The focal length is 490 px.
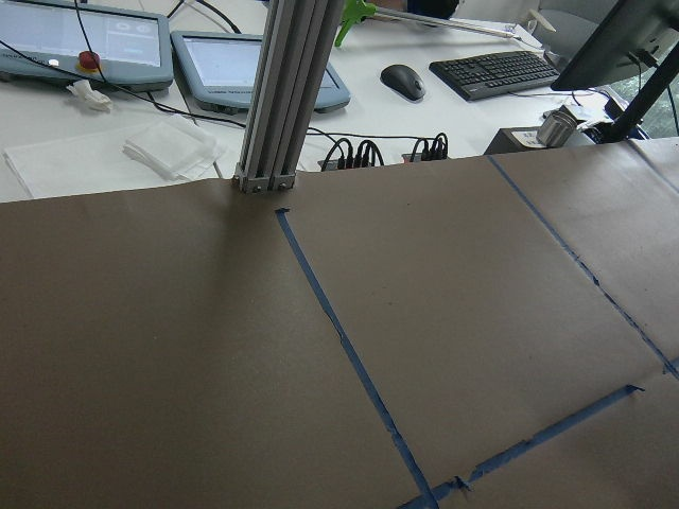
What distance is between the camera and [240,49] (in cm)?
93.9

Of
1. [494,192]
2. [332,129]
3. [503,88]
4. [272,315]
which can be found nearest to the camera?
[272,315]

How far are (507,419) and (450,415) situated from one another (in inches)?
2.52

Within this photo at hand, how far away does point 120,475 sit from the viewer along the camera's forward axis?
0.36 metres

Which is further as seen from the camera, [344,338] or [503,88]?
[503,88]

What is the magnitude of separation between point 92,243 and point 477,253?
0.46 m

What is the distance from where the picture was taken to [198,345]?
0.45m

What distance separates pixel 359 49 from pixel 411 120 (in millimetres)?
268

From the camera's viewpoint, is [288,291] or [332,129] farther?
[332,129]

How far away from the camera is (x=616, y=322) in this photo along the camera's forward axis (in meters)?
0.64

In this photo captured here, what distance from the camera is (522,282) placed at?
639 millimetres

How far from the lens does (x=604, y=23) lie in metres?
0.89

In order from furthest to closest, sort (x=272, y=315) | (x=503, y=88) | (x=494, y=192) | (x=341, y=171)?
(x=503, y=88)
(x=494, y=192)
(x=341, y=171)
(x=272, y=315)

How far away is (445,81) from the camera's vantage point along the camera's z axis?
1.17 m

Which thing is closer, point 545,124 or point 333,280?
point 333,280

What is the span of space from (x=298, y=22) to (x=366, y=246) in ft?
0.85

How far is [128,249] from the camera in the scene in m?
0.49

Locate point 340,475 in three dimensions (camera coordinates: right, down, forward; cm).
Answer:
(0.0, 18.2, 41.1)

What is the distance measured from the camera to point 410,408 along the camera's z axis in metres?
0.47

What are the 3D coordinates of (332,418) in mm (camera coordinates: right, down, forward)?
(-7, 144, 442)

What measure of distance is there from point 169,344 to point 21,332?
11.8cm

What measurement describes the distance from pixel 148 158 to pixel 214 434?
0.46m

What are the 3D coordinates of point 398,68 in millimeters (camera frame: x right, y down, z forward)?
(127, -413, 1079)
